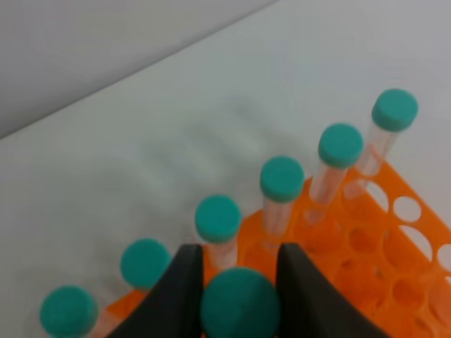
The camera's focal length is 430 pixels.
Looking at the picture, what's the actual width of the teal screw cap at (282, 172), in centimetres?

The teal screw cap at (282, 172): about 2.0 centimetres.

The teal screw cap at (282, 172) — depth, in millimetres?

194 millimetres or so.

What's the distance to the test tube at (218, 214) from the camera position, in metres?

It's roughly 0.183 metres from the lens.

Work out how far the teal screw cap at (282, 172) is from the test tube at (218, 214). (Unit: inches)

Around 1.4 inches, point to point.

